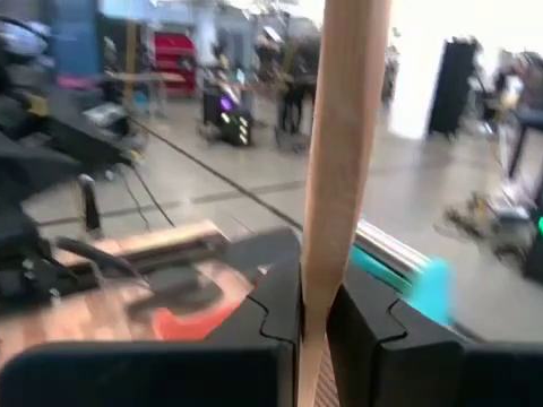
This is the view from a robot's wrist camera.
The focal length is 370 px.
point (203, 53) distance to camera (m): 5.21
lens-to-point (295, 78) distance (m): 4.75
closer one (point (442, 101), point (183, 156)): point (183, 156)
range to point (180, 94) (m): 5.52
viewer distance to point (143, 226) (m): 2.80
